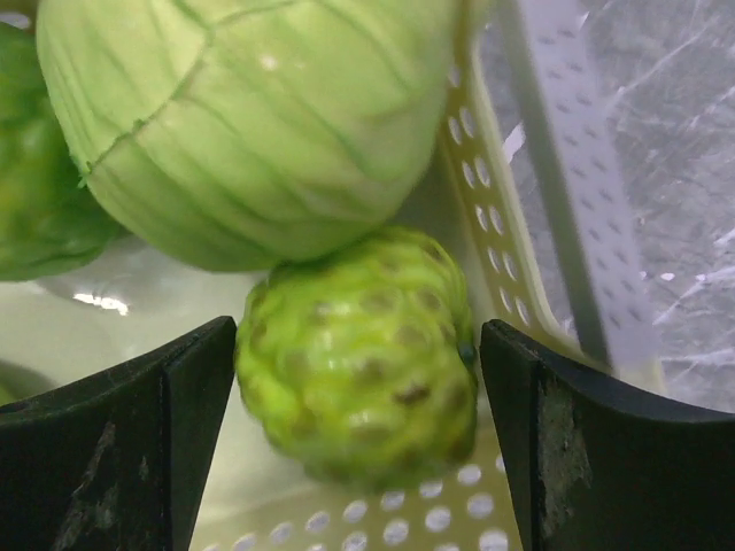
What's the depth to the bumpy light-green ball, in cm? Use a full sentence. Write "NOT_FOUND" for anything that's not in the picture.
Seen from the camera, the bumpy light-green ball lies at a depth of 9.8 cm.
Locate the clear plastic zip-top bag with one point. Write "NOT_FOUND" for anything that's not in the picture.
NOT_FOUND
